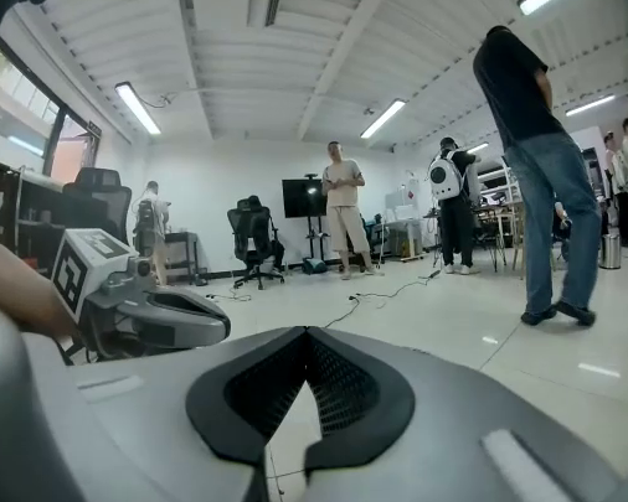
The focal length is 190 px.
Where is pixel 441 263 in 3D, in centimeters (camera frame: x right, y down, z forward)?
(191.7, 20.3, 252.8)

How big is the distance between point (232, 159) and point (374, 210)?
3.17m

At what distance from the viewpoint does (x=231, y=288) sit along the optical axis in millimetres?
2400

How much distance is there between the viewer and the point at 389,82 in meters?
2.17

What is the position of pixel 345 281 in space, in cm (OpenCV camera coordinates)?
(38.3, 37.8, 224.8)

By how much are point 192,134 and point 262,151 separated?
1442 mm

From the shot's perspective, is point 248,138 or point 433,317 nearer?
point 433,317

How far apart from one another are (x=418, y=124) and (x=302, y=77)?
273.5cm

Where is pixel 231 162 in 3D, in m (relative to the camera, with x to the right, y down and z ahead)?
(-1.585, -1.683, 3.197)

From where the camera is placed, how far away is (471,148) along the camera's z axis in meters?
3.38

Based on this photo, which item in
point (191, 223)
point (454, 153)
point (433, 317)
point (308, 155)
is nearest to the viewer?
point (433, 317)

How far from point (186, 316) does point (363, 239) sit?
2422 millimetres

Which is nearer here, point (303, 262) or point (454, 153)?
point (454, 153)

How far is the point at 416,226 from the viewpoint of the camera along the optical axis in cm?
351.2

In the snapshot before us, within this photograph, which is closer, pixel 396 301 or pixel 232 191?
pixel 396 301

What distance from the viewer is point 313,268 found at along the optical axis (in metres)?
3.08

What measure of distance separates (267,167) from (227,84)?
164.4 centimetres

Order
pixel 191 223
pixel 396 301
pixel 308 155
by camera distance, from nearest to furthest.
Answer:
1. pixel 396 301
2. pixel 191 223
3. pixel 308 155

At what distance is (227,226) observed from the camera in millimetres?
3224

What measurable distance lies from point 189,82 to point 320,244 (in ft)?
11.06

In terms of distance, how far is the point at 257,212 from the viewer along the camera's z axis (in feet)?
6.67

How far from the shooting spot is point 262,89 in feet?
7.05

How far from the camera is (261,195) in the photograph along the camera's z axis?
3.37m
